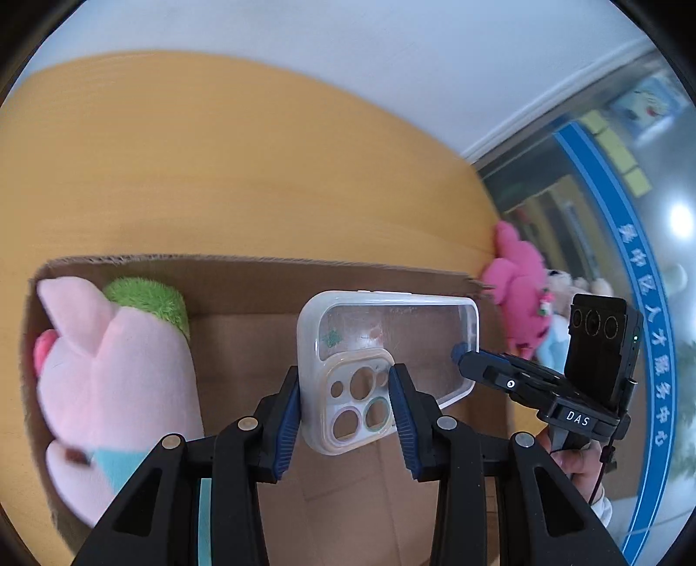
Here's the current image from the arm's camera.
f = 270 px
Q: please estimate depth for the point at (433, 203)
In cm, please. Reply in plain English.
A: It's about 48.9 centimeters away.
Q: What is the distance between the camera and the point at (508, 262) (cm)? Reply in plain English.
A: About 48.0 centimeters from the camera.
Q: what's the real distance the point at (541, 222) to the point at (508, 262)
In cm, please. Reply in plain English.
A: Estimated: 41.2 centimeters.
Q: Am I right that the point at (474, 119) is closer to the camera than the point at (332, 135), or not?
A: Nope.
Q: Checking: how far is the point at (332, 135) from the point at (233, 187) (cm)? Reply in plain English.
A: Best guess: 23.0 centimeters.
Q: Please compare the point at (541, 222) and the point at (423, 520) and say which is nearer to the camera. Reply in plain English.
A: The point at (423, 520) is nearer.
